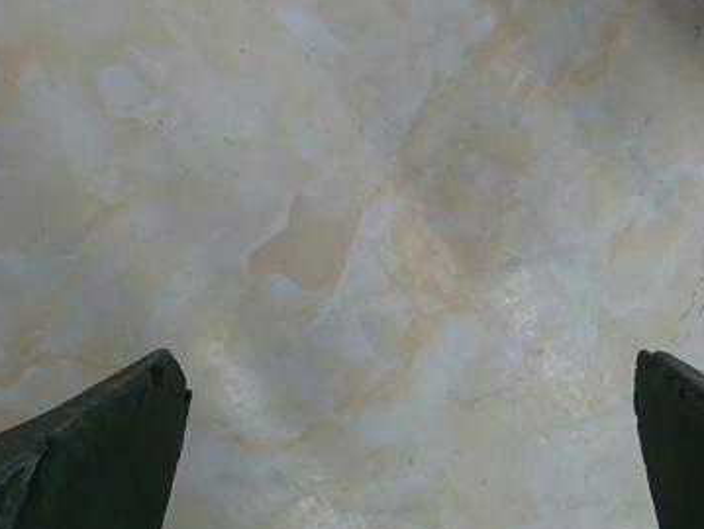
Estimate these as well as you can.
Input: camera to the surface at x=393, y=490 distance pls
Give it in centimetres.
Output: 26.2 cm
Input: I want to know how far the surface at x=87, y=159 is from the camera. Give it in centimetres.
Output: 24.8 cm
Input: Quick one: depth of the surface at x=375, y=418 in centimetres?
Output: 26.3 cm
